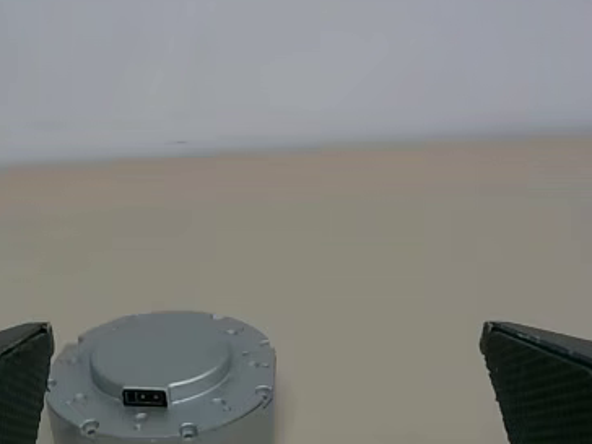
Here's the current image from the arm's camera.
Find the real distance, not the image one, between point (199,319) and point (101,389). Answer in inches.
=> 2.1 in
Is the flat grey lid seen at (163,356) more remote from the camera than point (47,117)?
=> No
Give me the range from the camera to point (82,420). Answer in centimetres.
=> 19.7 cm
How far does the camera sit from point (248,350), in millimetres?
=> 240 mm
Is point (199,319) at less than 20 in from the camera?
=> Yes
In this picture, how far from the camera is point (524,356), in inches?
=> 3.7 in
